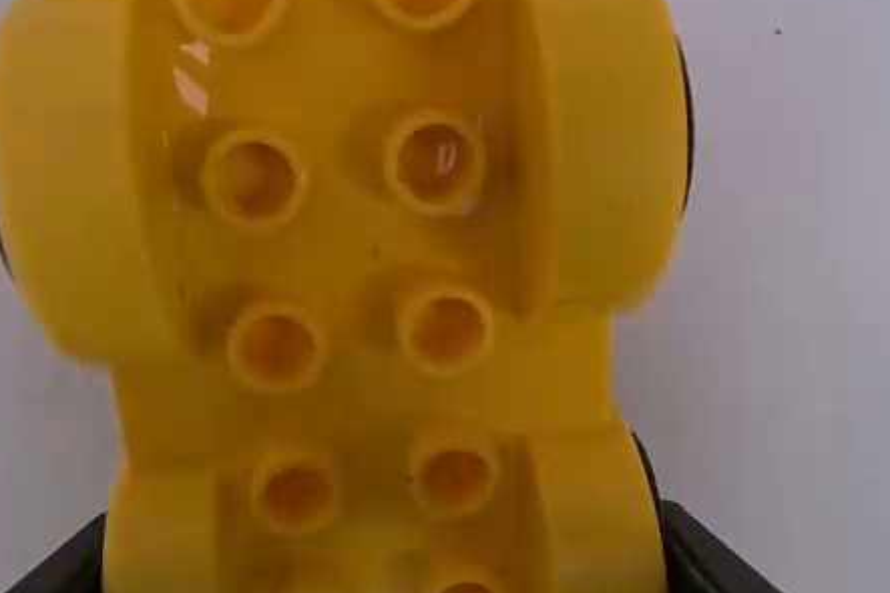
Determine the lateral and vertical displacement of the end effector required to align it with the yellow-orange plastic block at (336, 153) in the gripper frame. [cm] Reply in plain English.
Move 0.5 centimetres to the left and 5.1 centimetres up.
